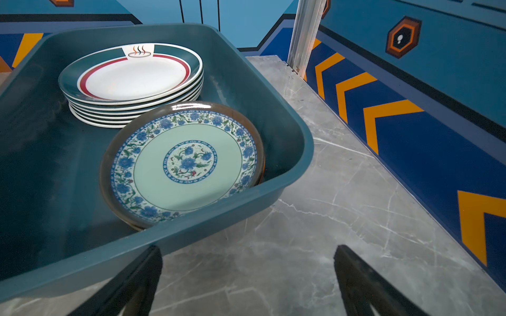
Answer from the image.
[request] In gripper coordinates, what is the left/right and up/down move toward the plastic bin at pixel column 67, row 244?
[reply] left: 15.1 cm; down: 4.1 cm
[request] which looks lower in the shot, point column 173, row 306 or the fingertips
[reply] point column 173, row 306
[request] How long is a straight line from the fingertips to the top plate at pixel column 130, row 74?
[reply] 30.9 cm
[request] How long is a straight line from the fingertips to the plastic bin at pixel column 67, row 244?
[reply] 16.1 cm
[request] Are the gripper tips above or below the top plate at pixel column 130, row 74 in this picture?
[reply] below
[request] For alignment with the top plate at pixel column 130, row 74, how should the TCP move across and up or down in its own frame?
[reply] left: 18.6 cm; up: 6.9 cm
